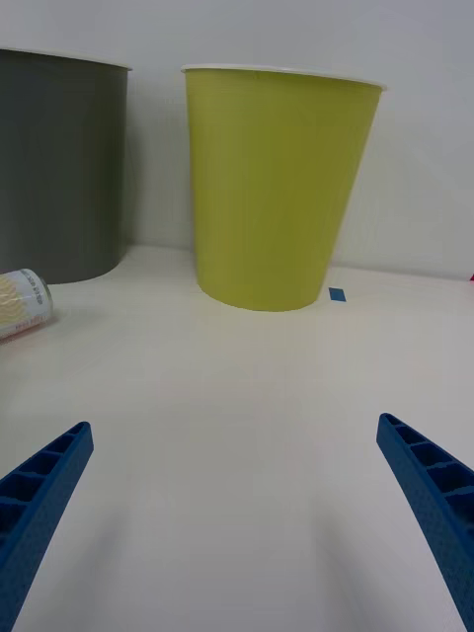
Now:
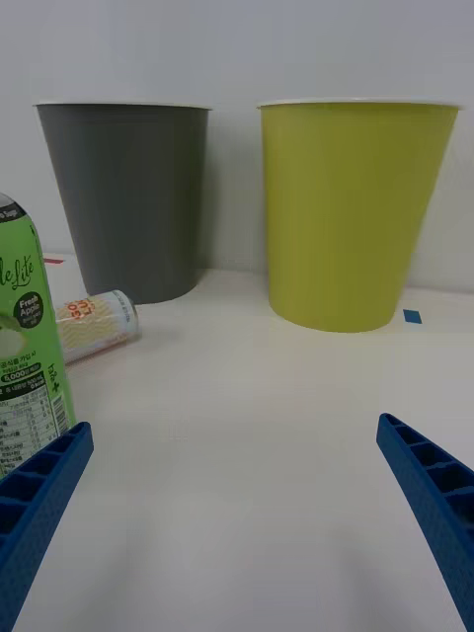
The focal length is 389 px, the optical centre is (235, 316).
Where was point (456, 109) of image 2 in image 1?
[380, 89]
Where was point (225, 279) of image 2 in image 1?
[150, 257]
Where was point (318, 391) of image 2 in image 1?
[249, 372]
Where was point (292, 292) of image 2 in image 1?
[221, 271]
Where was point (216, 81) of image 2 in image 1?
[136, 37]
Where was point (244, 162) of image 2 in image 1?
[168, 131]
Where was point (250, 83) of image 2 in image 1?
[174, 43]
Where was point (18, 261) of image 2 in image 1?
out of view
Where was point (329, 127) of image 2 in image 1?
[259, 98]
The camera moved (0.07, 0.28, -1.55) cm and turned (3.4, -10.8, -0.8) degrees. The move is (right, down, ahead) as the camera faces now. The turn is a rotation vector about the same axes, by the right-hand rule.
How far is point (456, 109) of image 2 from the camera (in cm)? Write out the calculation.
Same point in image 1: (380, 89)
Lens distortion: small
With the camera's turn undone = (380, 89) rotated by (-3.4, 10.8, 0.8) degrees = (467, 102)
Parallax in x = 467 - 456 = 11 px
Pixels from centre = 467 - 235 = 232 px
Depth = (focal length * move right - pixels from centre * move ahead) / parallax = (389 * 0.07 - 232 * (-1.55)) / 11 = (27.23 - (-359.6)) / 11 = 386.83 / 11 = 35.2 cm
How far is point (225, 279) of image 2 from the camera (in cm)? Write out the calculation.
Same point in image 1: (150, 257)
Lens distortion: small
With the camera's turn undone = (150, 257) rotated by (-3.4, 10.8, 0.8) degrees = (226, 281)
Parallax in y = 281 - 279 = 2 px, too small to triangulate
Depth by eye ~ 58.2 cm
